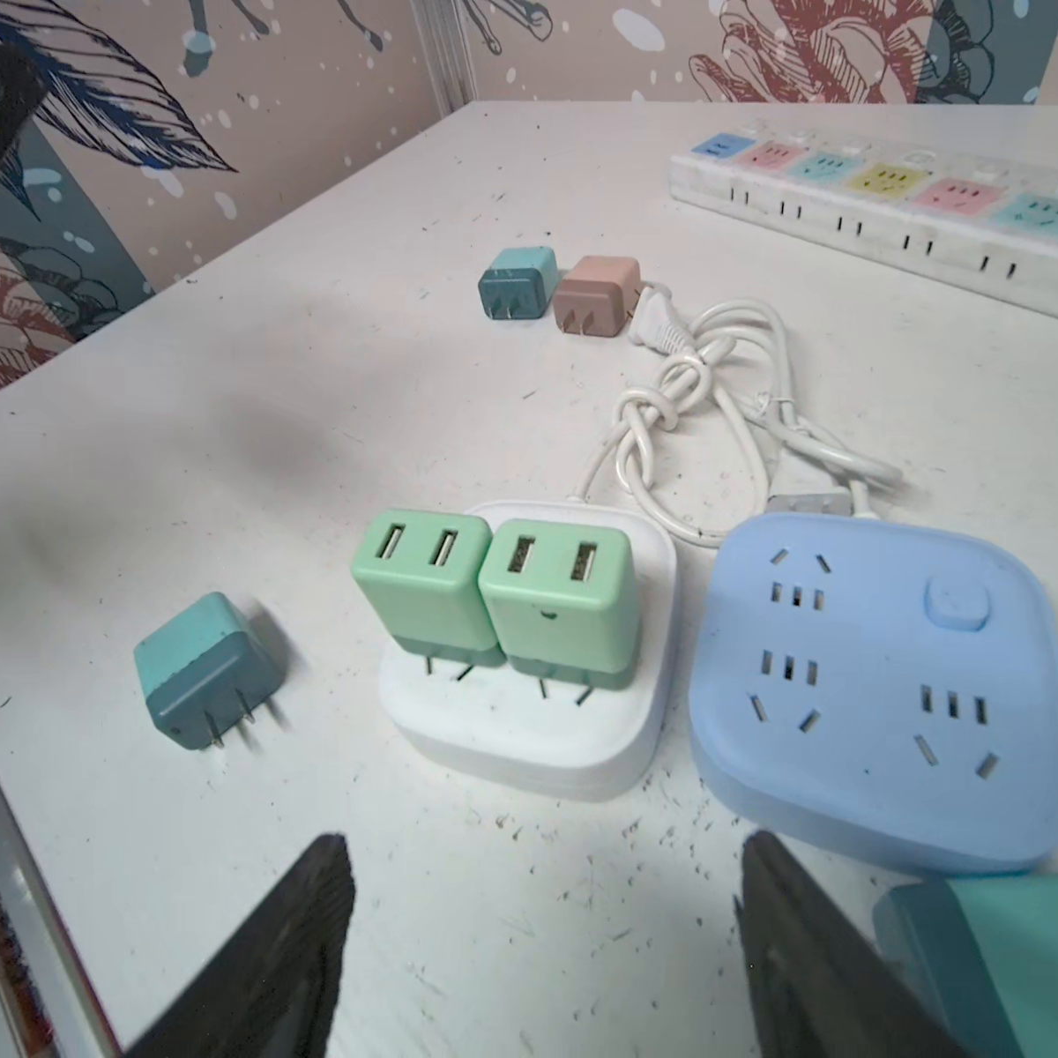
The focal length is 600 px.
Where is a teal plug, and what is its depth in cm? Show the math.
Pixel: (515, 288)
Edges: (518, 248), (520, 319)
Size in the image = sqrt((520 - 518)^2 + (319 - 248)^2) = 71 px
Real size ≈ 4.6 cm
Distance from the camera = focal length * real size / size in the image = 600 * 4.6 / 71 = 38.9 cm
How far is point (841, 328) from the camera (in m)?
0.321
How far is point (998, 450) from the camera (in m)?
0.250
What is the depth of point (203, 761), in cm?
23.3
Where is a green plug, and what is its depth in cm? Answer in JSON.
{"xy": [556, 578], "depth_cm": 15.9}
